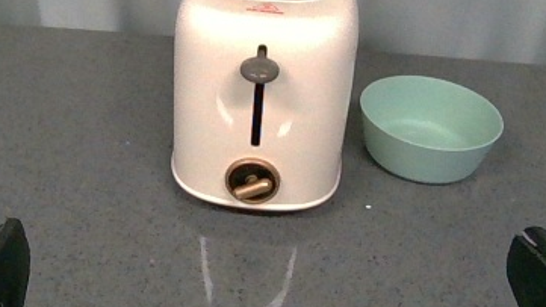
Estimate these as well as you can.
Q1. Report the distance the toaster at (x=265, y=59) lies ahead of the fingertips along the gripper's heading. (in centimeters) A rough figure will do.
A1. Close to 26 cm.

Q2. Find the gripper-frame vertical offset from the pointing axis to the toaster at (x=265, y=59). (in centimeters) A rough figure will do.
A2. It's 9 cm down in the gripper's frame.

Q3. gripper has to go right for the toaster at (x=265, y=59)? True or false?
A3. True.

